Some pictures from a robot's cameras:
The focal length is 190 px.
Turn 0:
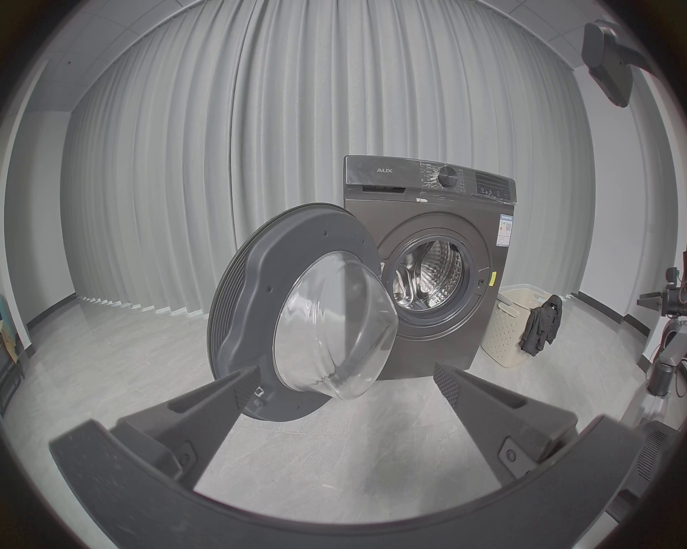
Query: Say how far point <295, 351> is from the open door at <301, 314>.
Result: 57 mm.
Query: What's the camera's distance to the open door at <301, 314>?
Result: 265 mm.
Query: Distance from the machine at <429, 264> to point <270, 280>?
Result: 820 mm.
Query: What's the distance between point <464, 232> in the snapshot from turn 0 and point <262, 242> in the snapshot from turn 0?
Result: 587 mm.
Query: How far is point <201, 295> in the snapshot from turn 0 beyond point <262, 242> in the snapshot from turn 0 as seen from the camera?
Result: 896 mm.
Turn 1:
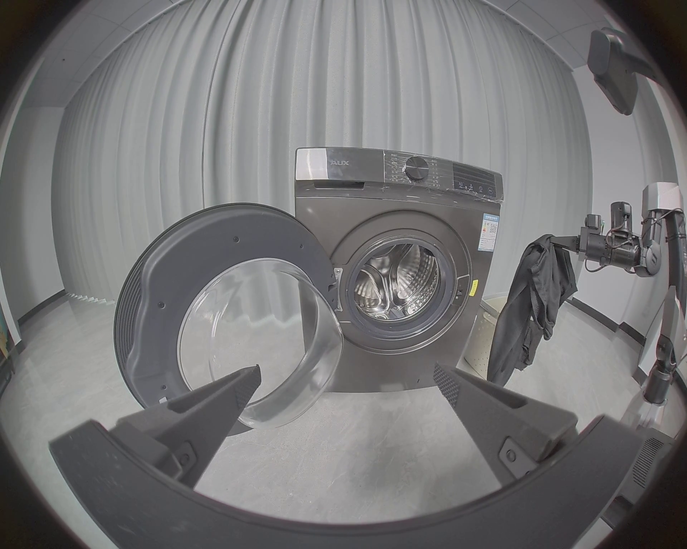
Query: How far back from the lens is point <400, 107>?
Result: 781 mm.
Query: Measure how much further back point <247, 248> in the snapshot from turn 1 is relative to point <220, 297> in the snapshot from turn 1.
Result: 34 mm.
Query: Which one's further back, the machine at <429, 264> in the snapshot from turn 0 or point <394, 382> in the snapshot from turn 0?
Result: The machine at <429, 264> in the snapshot from turn 0.
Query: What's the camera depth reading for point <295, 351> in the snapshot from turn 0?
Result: 261 mm.
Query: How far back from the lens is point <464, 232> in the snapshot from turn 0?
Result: 527 mm.
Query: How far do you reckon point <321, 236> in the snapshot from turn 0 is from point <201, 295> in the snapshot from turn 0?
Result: 1290 mm.
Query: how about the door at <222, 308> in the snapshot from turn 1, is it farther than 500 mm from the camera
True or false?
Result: False.
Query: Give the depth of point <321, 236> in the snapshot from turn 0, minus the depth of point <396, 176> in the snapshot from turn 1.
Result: -115 mm.
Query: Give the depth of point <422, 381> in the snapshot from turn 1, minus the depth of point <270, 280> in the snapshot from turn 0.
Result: 424 mm.
